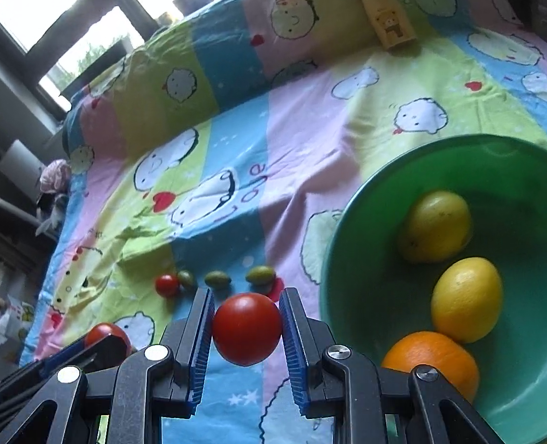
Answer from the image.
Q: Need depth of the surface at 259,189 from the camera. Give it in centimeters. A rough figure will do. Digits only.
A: 35
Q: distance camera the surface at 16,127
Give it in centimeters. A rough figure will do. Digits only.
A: 98
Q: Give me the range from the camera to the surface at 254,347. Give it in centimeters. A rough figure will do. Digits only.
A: 10
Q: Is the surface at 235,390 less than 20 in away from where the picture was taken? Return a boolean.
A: True
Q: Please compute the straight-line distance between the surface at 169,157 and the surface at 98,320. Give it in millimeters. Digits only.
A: 331
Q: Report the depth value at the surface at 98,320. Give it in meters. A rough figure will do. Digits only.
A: 0.31
